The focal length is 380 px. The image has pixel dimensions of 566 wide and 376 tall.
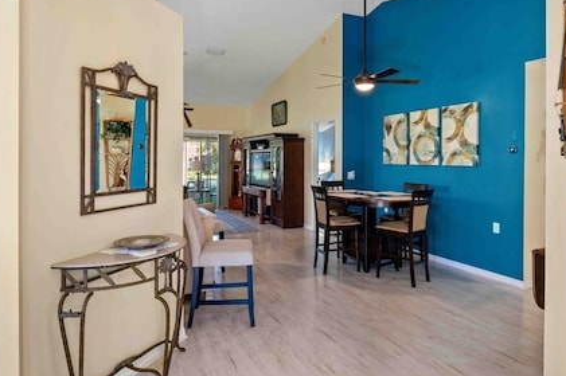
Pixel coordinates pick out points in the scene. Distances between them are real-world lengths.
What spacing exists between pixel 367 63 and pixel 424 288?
371 centimetres

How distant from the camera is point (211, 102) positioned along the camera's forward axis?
9786mm

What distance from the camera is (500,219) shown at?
422 centimetres

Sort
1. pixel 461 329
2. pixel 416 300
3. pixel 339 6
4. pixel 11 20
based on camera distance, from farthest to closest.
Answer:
1. pixel 339 6
2. pixel 416 300
3. pixel 461 329
4. pixel 11 20

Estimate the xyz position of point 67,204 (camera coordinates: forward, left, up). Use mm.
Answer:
(1936, 1086, -78)

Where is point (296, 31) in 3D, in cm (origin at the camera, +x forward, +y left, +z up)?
(661, -24, 281)

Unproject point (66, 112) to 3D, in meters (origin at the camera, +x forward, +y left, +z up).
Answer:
(1.89, 1.09, 0.39)

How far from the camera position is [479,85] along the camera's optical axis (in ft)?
14.3

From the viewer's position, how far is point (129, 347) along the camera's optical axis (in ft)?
7.98

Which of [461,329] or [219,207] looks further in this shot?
[219,207]

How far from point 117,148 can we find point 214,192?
27.5 ft

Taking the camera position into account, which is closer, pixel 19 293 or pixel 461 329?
pixel 19 293

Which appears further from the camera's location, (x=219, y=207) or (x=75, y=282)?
(x=219, y=207)

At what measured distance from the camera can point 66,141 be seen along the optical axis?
191cm

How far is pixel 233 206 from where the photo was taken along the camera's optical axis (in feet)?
34.6

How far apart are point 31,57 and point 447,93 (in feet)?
14.7

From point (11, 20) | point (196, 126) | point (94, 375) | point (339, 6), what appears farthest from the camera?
point (196, 126)

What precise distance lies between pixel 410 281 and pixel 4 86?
3.91 m

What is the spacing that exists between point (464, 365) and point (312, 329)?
42.1 inches

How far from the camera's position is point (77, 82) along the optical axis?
193 cm

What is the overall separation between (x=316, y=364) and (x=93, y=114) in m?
2.03

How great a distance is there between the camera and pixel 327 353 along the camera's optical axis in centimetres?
270

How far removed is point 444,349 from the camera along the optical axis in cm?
275
